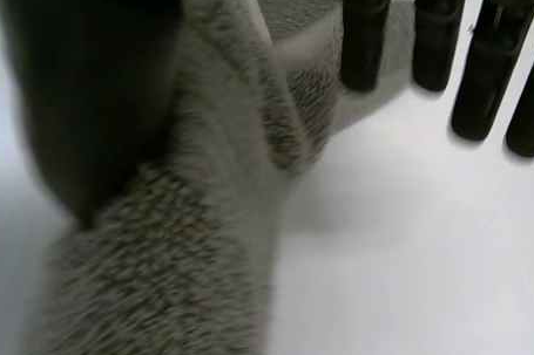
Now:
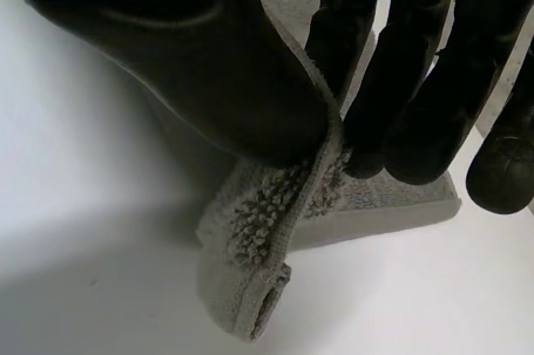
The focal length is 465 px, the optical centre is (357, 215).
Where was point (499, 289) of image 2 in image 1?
out of view
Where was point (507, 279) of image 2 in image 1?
out of view
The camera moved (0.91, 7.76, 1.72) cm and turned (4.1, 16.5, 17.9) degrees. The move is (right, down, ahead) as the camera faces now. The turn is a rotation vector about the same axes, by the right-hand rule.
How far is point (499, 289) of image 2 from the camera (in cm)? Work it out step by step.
In image 1: out of view, so can't triangulate
Depth ≈ 44.2 cm
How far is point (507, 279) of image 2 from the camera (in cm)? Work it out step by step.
In image 1: out of view, so can't triangulate
Depth ≈ 47.0 cm
